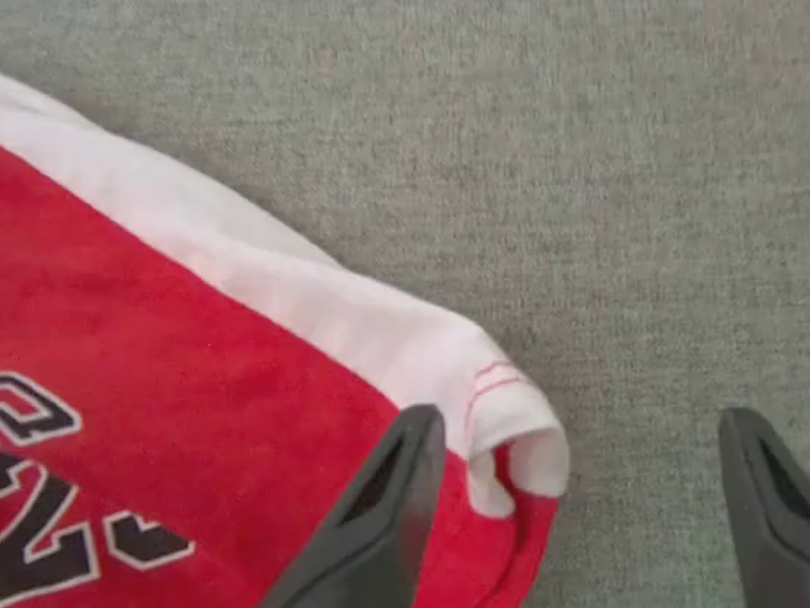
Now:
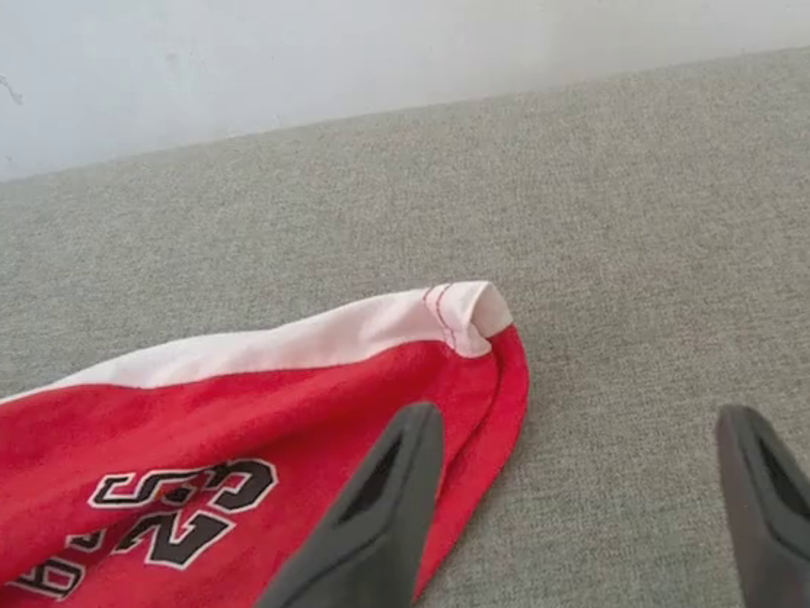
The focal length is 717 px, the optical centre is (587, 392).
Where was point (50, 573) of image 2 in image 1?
moved
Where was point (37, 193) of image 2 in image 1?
out of view
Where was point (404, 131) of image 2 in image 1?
out of view
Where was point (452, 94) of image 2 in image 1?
out of view
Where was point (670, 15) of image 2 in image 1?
out of view
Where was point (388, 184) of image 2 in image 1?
out of view
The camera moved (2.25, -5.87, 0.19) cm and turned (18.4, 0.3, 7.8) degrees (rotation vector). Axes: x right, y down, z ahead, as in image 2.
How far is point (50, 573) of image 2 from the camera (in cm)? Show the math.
Match in image 1: it moved, so can't triangulate
Estimated depth ≈ 17.5 cm
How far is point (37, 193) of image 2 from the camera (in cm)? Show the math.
Match in image 1: out of view, so can't triangulate
Estimated depth ≈ 34.7 cm
